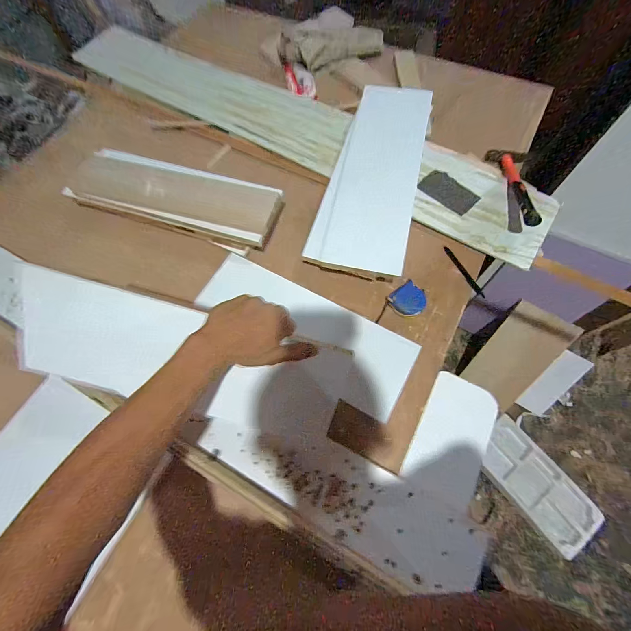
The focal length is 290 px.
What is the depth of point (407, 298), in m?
0.572
